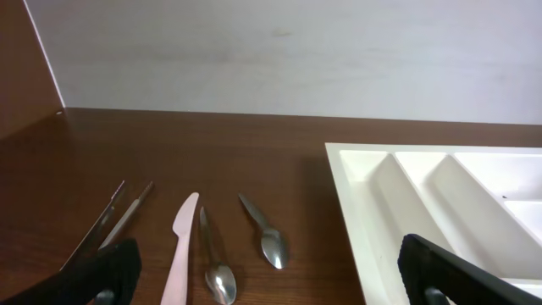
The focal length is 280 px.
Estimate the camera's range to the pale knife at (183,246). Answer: 11.9in.
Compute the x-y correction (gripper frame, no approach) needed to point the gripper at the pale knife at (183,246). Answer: Shift 3.8in to the left and 6.0in down.
